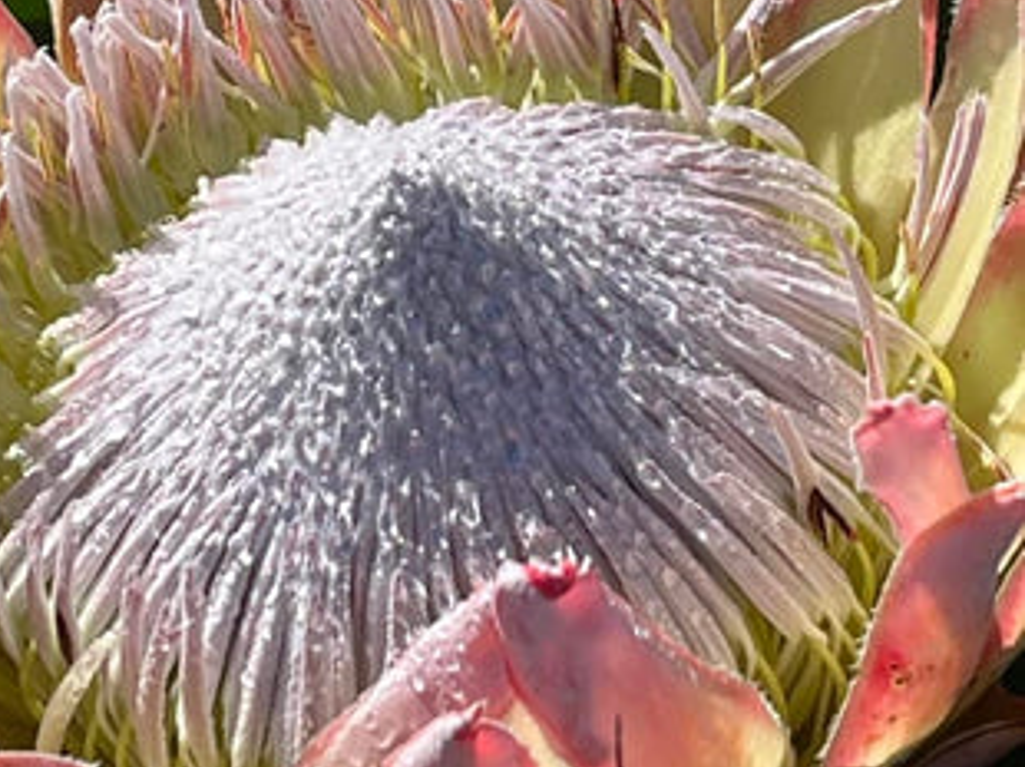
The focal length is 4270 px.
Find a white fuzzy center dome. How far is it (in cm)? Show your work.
Position in the image: (438, 408)
Edge pixels: (1, 540), (848, 289)
Size in the image = √((848 − 1)² + (540 − 289)²) = 883 px
Real size ≈ 8.8 cm
Distance = focal length × real size ÷ size in the image = 4270 × 8.8 ÷ 883 = 42.6 cm
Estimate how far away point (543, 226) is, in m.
0.432
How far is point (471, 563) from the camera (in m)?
0.415
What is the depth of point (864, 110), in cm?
46.3
